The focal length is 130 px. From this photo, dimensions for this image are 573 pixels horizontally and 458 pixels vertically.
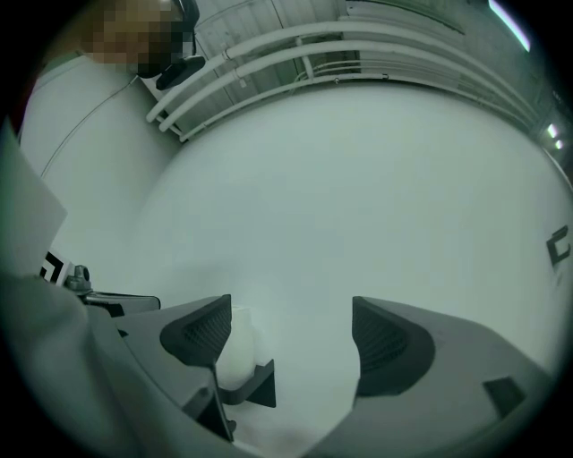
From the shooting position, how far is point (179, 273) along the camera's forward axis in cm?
31.6

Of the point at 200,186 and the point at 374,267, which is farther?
the point at 200,186

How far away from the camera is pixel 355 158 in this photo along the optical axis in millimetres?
333

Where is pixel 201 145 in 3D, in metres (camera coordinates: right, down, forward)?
(-0.675, -0.652, 0.857)

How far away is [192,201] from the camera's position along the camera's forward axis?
469 mm

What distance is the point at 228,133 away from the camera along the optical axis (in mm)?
764

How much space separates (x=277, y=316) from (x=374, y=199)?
11.78 inches

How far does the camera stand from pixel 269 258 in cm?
26.3

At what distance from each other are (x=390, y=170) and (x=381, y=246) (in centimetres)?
21.9

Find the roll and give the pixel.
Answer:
[235, 356]

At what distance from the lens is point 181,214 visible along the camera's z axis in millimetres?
455

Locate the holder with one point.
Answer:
[258,390]

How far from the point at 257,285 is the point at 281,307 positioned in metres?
0.061

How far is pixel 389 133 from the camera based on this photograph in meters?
0.364

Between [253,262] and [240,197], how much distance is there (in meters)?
0.209

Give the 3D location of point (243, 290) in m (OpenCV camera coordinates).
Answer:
(-0.086, 0.122, 0.245)

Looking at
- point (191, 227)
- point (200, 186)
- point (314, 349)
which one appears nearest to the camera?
point (314, 349)

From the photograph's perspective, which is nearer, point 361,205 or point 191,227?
point 361,205

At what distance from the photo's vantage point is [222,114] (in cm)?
94.6
